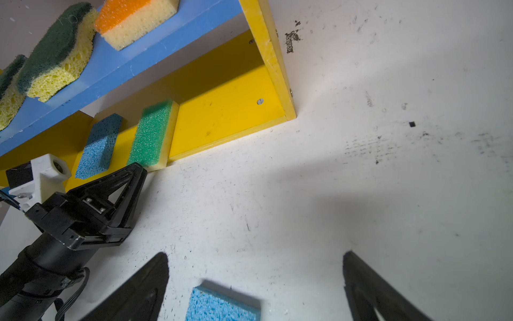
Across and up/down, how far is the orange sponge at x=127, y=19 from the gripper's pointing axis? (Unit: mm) left: 98 / up: 113
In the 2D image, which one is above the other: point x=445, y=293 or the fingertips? The fingertips.
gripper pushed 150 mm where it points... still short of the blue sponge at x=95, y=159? Yes.
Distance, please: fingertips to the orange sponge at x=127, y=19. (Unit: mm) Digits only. 186
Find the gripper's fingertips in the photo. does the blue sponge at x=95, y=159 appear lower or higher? Higher.
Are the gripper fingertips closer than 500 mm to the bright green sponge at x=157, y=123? Yes.
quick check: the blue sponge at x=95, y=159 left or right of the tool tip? left
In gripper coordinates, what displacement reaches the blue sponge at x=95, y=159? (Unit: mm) left: 304 / down: 74 / forward: 248
